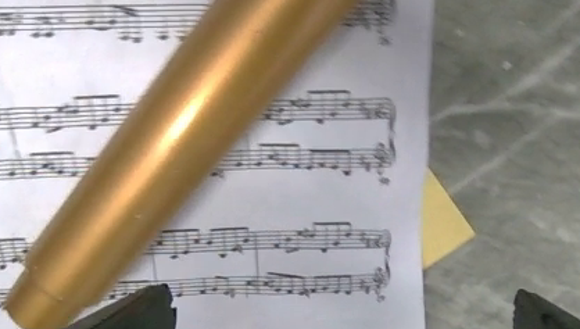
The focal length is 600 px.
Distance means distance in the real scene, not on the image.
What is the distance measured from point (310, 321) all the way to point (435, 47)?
0.123m

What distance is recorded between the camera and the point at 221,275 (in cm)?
24.5

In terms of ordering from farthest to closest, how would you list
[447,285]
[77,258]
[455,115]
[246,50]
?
[447,285]
[455,115]
[77,258]
[246,50]

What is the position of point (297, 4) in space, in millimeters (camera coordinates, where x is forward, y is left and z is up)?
(182, -3, 46)

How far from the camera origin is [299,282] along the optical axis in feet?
0.806

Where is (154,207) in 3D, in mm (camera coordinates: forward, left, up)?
(206, 44, -15)

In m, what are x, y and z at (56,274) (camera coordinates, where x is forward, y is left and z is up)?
(0.213, 0.079, -0.038)

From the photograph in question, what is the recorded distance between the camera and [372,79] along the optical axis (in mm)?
224

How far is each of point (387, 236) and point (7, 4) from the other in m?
0.157

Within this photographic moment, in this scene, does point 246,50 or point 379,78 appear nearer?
point 246,50

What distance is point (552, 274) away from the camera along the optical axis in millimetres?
252

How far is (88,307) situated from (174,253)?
0.037 m

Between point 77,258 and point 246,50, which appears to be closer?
point 246,50

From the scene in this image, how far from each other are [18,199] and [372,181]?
132mm

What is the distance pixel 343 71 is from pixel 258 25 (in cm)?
4.9

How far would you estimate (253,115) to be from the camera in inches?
7.88

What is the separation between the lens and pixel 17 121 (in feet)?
0.740

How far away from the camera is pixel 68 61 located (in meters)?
0.220

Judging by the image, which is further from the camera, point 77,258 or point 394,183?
point 394,183

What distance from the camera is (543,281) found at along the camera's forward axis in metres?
0.253

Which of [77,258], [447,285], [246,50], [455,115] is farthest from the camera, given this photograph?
[447,285]

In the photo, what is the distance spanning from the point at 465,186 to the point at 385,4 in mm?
78

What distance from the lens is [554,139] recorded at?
0.767 ft
